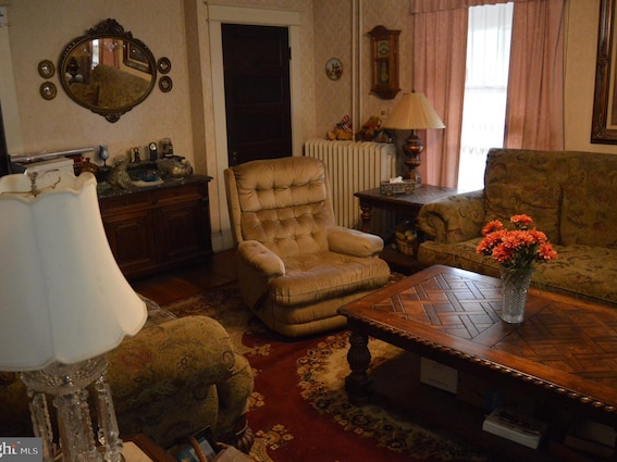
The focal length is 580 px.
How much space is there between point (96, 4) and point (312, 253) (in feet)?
8.14

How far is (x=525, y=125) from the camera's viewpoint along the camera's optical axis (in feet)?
13.7

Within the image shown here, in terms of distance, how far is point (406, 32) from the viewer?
4819 mm

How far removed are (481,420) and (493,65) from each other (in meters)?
2.81

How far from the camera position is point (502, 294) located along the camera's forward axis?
2671 mm

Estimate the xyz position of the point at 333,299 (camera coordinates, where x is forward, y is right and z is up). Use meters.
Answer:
(3.44, 0.15, -0.41)

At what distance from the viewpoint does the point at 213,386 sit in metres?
2.15

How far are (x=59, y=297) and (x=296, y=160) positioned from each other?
3078mm

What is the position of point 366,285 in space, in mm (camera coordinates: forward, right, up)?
(3541, 352, -332)

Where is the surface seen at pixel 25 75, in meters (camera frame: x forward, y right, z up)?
(4.09, -1.98, 1.09)

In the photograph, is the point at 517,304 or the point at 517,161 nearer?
the point at 517,304

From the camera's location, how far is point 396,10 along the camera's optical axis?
4831 mm

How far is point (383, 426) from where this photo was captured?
265 centimetres

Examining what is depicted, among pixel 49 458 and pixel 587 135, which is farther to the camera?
pixel 587 135

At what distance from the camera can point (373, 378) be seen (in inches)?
113

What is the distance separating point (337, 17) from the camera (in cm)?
529

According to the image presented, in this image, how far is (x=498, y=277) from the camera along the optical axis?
3.35 metres

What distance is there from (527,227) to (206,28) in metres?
3.23

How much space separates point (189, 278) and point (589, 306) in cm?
298

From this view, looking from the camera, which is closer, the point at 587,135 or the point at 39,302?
the point at 39,302

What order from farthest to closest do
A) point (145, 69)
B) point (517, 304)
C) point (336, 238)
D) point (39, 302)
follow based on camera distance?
point (145, 69), point (336, 238), point (517, 304), point (39, 302)

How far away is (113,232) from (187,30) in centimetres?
183

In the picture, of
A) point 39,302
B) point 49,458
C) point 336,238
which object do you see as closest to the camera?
point 39,302
